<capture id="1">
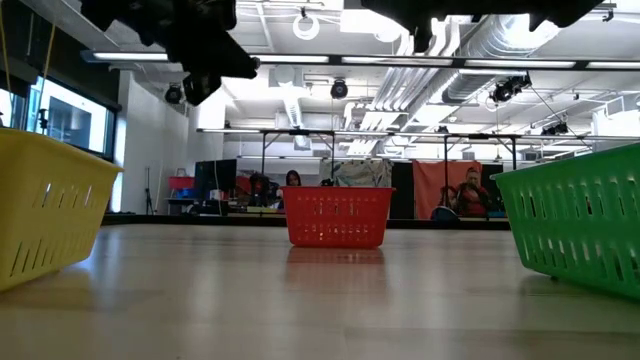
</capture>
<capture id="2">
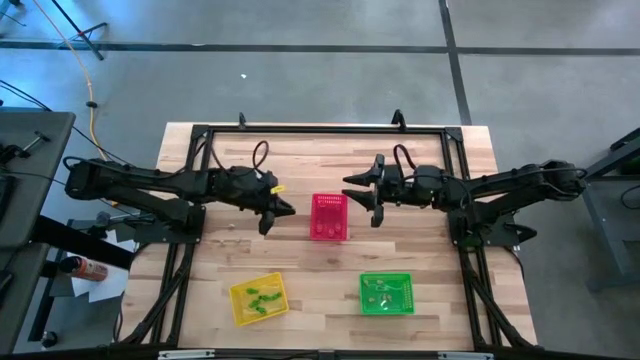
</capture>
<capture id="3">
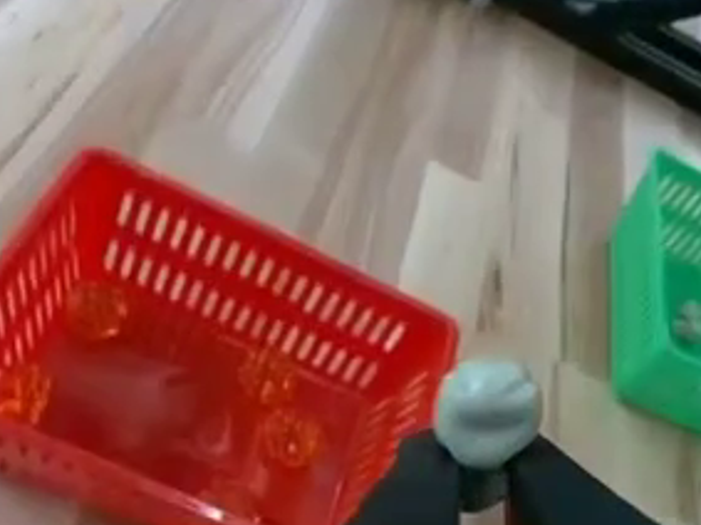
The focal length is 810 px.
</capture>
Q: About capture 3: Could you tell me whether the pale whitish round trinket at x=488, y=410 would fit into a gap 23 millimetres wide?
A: Yes.
